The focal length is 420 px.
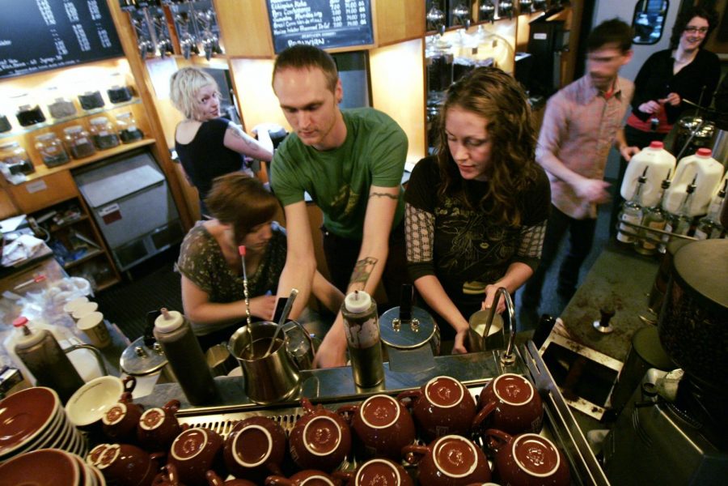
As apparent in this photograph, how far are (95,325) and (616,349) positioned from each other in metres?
1.82

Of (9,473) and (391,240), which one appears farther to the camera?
(391,240)

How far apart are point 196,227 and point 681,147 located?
249cm

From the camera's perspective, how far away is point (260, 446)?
74 centimetres

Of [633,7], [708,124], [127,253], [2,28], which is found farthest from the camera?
[633,7]

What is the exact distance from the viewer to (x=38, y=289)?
7.25 feet

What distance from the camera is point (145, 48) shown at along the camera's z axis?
11.5 ft

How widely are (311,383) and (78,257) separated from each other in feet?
11.3

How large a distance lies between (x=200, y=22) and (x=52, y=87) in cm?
146

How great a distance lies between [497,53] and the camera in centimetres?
402

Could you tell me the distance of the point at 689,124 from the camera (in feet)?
7.57

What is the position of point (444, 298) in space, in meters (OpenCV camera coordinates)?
(0.29, 0.20, 1.52)

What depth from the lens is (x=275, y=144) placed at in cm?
306

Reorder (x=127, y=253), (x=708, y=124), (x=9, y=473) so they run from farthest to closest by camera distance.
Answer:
(x=127, y=253), (x=708, y=124), (x=9, y=473)

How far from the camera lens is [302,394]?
922mm

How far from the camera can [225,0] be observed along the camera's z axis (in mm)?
2535

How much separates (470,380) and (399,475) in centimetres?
32

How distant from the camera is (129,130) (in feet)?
12.2

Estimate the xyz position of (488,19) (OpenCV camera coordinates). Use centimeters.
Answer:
(101, -181, 338)

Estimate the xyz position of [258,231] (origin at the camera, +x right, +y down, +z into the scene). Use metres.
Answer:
(-0.42, -0.05, 1.65)

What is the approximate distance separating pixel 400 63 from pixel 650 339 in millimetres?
2362

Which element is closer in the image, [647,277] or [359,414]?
[359,414]
